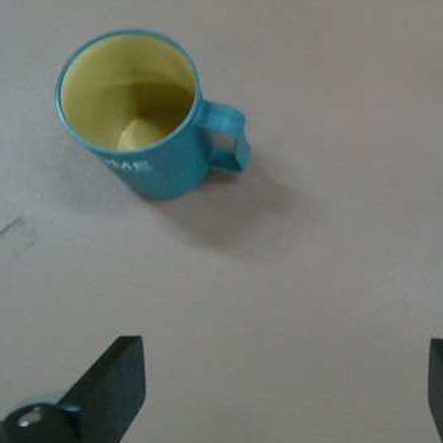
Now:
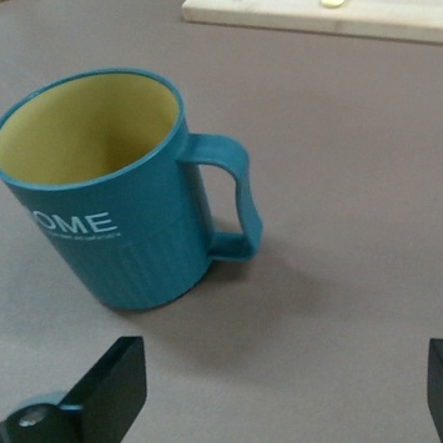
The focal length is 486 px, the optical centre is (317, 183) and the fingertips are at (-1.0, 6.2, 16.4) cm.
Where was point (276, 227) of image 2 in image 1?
[260, 139]
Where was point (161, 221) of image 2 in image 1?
[180, 159]
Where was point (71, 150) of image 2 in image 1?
[112, 95]
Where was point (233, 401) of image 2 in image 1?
[225, 270]
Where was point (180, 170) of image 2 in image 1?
[196, 130]
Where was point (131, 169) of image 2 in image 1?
[165, 141]
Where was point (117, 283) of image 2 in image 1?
[147, 186]
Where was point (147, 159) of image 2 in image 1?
[176, 133]
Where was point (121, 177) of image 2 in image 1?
[159, 146]
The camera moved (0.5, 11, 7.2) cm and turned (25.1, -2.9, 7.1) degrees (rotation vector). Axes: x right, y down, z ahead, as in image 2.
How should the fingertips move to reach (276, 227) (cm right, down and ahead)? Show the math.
Same point in image 1: (260, 139)
Lens distortion: small
Without the rotation = (260, 139) rotated by (-25.1, 2.9, -7.1) degrees = (291, 365)
Shift in y = 365 - 227 = 138 px
Pixels from centre = 365 - 183 = 182 px
Depth = (focal length · move down - pixels from centre · move ahead) / shift = (486 · 11 - 182 · 7.2) / 138 = (5346 - 1310.4) / 138 = 4035.6 / 138 = 29.2 cm
Right of the camera = (x - centre x) · depth / focal length = (276 - 317) · 29.2 / 486 = -2.5 cm
Down from the camera = (y - centre y) · depth / focal length = (227 - 183) · 29.2 / 486 = 2.6 cm
Offset = (right, down, depth) - fingertips = (-2.5, 2.6, 29.2) - (-1.0, 6.2, 16.4) = (-1.5, -3.6, 12.8) cm
If I closed now, would that point be between the fingertips? no
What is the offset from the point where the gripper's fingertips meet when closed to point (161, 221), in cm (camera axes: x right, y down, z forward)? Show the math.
Same point in image 1: (180, 159)
Lens distortion: small
Without the rotation = (180, 159) rotated by (-25.1, 2.9, -7.1) degrees = (208, 398)
Shift in y = 398 - 221 = 177 px
Pixels from centre = 398 - 183 = 215 px
Depth = (focal length · move down - pixels from centre · move ahead) / shift = (486 · 11 - 215 · 7.2) / 177 = (5346 - 1548) / 177 = 3798 / 177 = 21.5 cm
Right of the camera = (x - centre x) · depth / focal length = (161 - 317) · 21.5 / 486 = -6.9 cm
Down from the camera = (y - centre y) · depth / focal length = (221 - 183) · 21.5 / 486 = 1.7 cm
Offset = (right, down, depth) - fingertips = (-6.9, 1.7, 21.5) - (-1.0, 6.2, 16.4) = (-5.9, -4.5, 5.1) cm
If I closed now, would that point be between the fingertips? no
